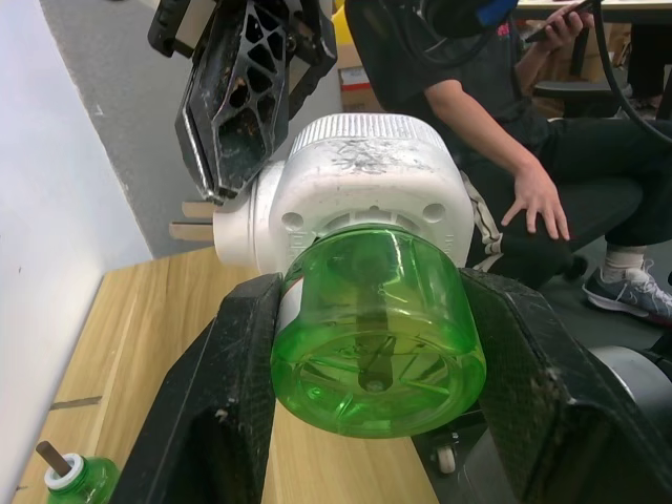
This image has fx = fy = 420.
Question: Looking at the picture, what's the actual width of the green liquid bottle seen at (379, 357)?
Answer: Roughly 4 cm

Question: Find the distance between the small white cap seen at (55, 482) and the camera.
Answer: Roughly 24 cm

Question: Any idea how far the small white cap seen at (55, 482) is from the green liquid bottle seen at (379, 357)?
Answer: Roughly 27 cm

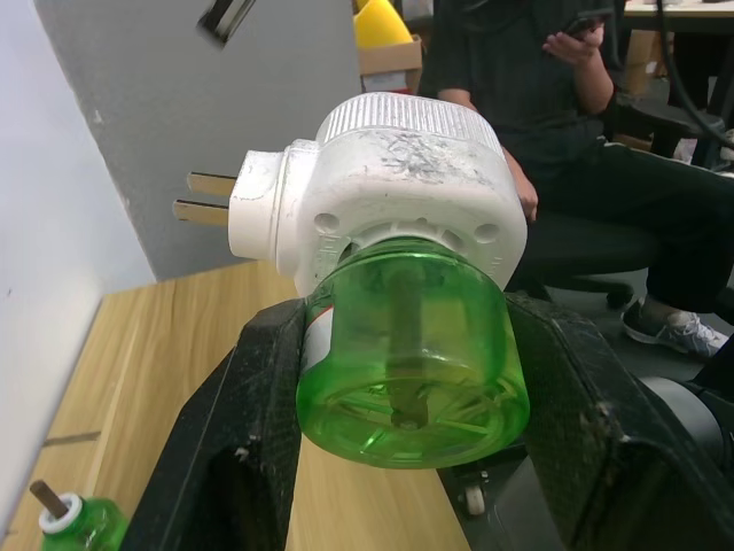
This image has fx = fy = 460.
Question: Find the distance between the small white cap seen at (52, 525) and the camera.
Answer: Roughly 24 cm

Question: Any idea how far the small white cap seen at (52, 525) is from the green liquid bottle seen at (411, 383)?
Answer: Roughly 27 cm

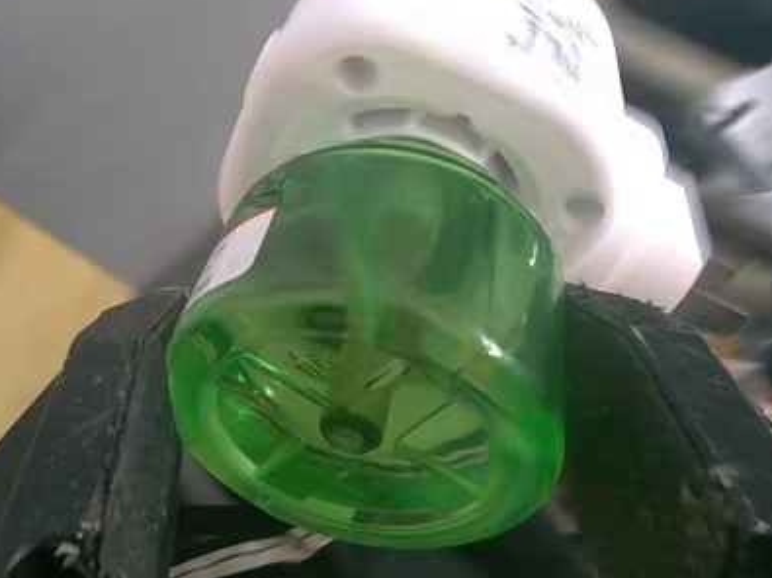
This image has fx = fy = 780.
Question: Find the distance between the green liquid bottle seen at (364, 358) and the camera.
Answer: Roughly 8 cm

